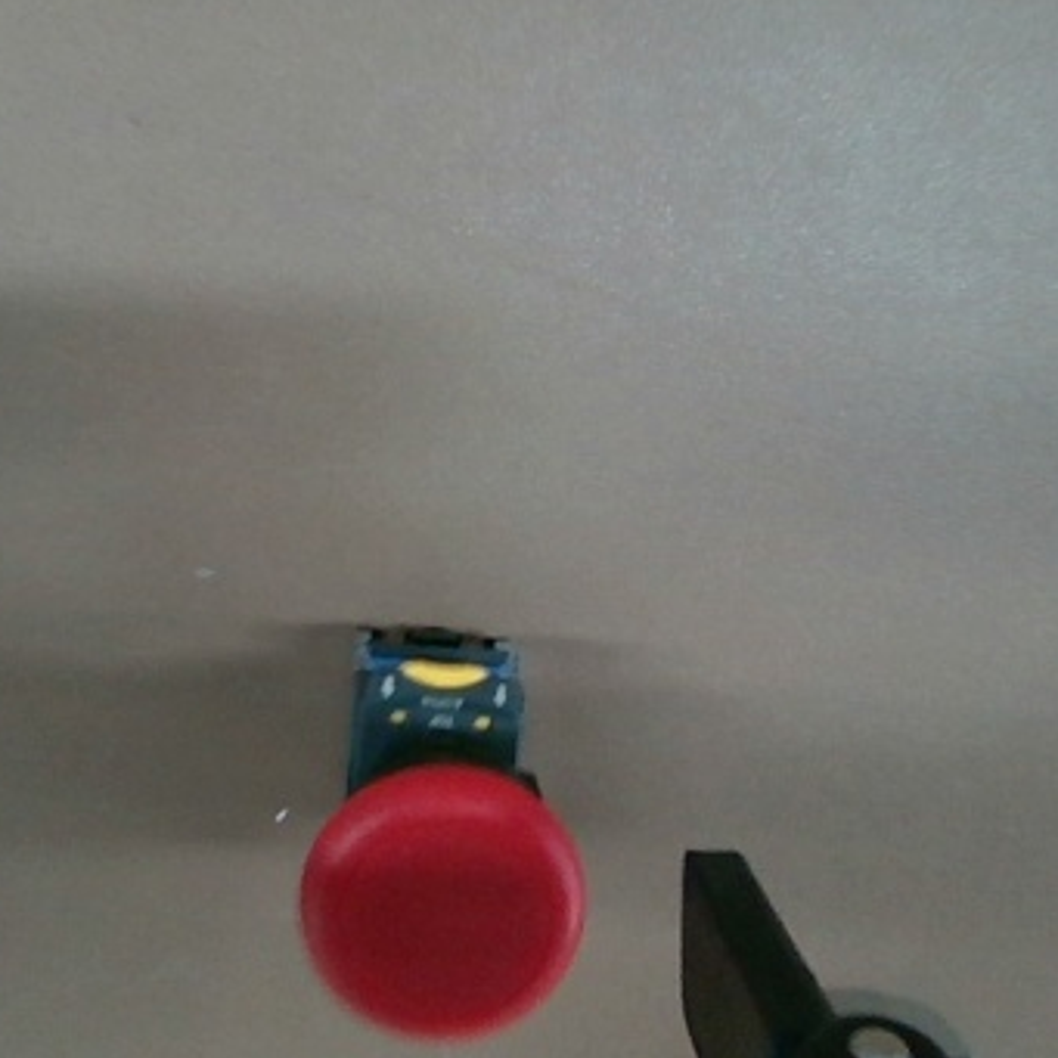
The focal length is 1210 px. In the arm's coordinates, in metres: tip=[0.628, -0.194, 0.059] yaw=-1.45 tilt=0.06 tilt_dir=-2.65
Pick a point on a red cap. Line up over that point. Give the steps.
Red cap: pixel (445, 898)
Spot straight below the gripper: (334, 883)
Error right in the image: about 0.015 m
Error up in the image: about -0.003 m
Image right, in the arm's axes = (cos(yaw), sin(yaw)) = (cos(-1.45), sin(-1.45)) = (0.121, -0.993)
Image up, in the arm's axes = (-sin(yaw), cos(yaw)) = (0.993, 0.121)
Move = error right * image right + error up * image up = 0.015 * (0.121, -0.993) + (-0.003) * (0.993, 0.121) = (-0.001, -0.015) m
Target = tip + move = (0.628, -0.194) + (-0.001, -0.015) = (0.627, -0.209) m
Length of the move = sqrt((-0.001)^2 + (-0.015)^2) = 0.015 m
Lined up before moving (within 0.02 m)? 0.015 < 0.02, so yes
